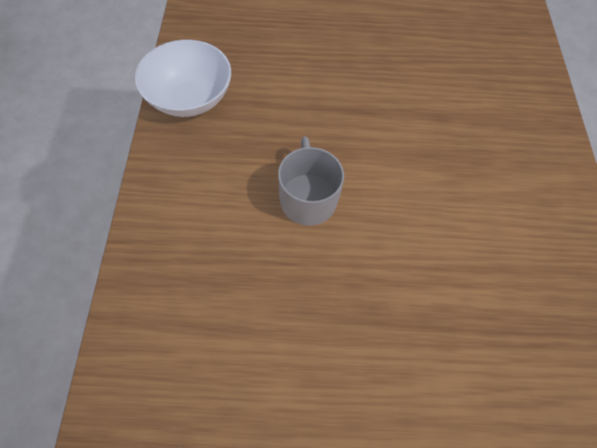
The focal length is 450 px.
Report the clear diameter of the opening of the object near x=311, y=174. 8.4 cm
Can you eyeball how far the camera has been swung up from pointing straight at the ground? 27 deg
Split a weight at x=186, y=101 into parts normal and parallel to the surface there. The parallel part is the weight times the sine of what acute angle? 0 deg
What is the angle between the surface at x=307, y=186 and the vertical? 90 deg
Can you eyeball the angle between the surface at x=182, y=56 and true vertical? 31 deg
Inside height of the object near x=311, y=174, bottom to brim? 6.3 cm
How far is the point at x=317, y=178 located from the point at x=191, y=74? 29.4 cm
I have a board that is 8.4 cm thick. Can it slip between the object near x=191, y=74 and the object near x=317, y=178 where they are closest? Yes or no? yes
